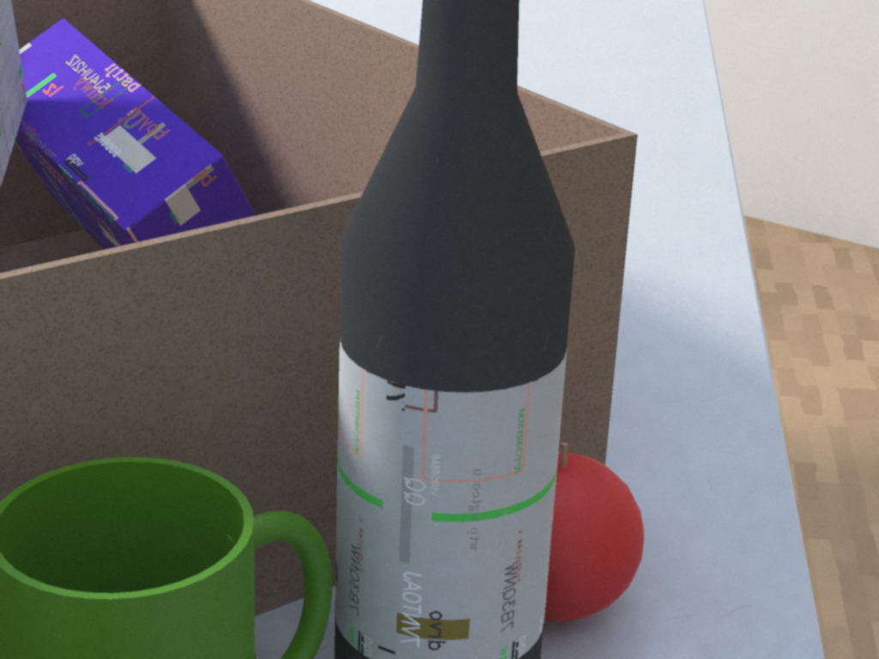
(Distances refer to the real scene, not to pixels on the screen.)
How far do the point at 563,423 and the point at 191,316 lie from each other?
0.210 metres

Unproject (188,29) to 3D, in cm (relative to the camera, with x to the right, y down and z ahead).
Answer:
(-14.7, -17.6, 97.9)

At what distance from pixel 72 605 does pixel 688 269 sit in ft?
1.950

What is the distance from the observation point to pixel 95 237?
36.03 inches

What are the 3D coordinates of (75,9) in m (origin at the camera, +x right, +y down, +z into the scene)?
(-0.209, -0.183, 0.957)

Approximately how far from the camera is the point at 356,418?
1.796 ft

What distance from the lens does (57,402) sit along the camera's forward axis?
1.875 feet

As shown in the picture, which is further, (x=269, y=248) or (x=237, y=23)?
(x=237, y=23)

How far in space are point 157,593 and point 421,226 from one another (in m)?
0.135

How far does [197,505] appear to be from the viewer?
555mm

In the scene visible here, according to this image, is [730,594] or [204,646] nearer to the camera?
[204,646]

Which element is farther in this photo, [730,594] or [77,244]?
[77,244]

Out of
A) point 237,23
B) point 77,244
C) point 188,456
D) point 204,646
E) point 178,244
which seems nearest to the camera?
point 204,646

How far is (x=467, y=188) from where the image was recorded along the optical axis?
0.509 meters

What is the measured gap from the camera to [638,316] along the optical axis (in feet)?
3.092

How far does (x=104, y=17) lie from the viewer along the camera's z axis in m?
0.970

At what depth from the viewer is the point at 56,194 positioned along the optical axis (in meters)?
0.934

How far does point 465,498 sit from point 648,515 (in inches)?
8.90

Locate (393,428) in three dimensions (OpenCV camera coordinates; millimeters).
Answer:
(-15, 32, 537)

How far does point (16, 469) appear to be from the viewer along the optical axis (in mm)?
571

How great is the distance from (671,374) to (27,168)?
15.53 inches

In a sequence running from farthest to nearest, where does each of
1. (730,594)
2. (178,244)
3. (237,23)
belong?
(237,23), (730,594), (178,244)

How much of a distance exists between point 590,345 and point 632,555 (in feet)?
0.376
